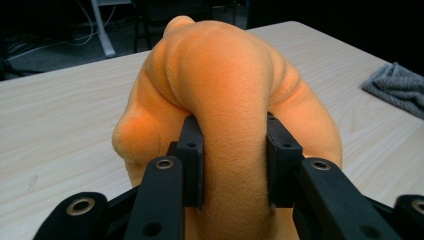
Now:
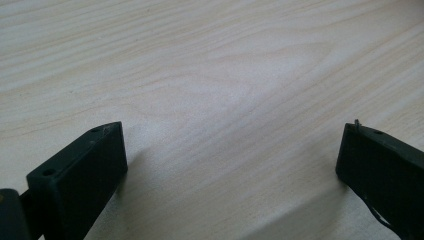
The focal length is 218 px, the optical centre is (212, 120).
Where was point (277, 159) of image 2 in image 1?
out of view
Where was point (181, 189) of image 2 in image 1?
out of view
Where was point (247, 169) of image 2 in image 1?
out of view
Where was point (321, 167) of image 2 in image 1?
out of view
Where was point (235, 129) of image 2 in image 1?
out of view
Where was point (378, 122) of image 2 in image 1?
out of view
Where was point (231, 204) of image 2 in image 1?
out of view
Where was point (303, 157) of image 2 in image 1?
out of view
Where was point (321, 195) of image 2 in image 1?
out of view
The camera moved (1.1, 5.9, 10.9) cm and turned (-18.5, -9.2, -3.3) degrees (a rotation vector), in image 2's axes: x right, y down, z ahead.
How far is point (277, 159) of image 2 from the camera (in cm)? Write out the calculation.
Same point in image 1: out of view, so can't triangulate
Depth by eye: about 9.8 cm
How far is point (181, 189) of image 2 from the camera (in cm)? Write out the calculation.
Same point in image 1: out of view, so can't triangulate
Depth by eye: about 9.3 cm
